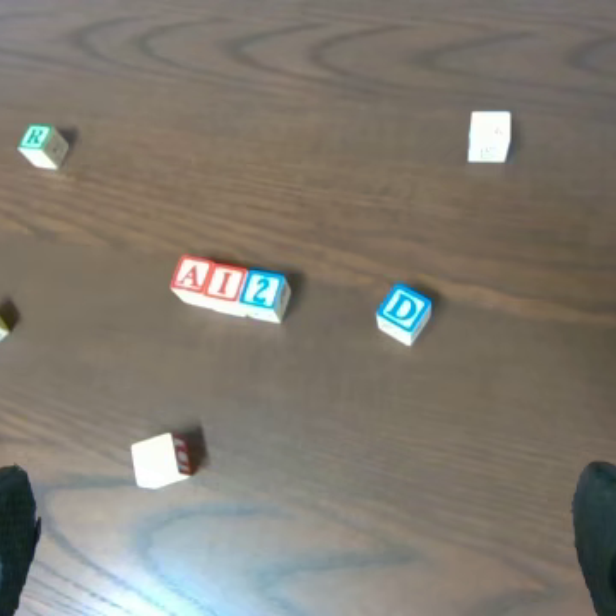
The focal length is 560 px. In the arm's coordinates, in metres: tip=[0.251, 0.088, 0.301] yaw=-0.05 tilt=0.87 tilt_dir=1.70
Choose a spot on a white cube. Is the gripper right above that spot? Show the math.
White cube: at (158, 454)
Spot straight below the gripper: (390, 542)
Error right in the picture ≈ -0.160 m
Error up in the picture ≈ 0.057 m
Picture right, in the arm's axes = (cos(yaw), sin(yaw)) = (cos(-0.05), sin(-0.05)) = (0.999, -0.050)
Picture up, in the arm's axes = (-sin(yaw), cos(yaw)) = (0.050, 0.999)
Move = error right · picture right + error up · picture up = -0.160 · (0.999, -0.050) + 0.057 · (0.050, 0.999) = (-0.157, 0.065) m
New position = tip + move = (0.251, 0.088) + (-0.157, 0.065) = (0.094, 0.153) m
Distance to move = √((-0.157)² + 0.065²) = 0.170 m
Lined up (within 0.02 m)? 0.170 ≥ 0.02, so no
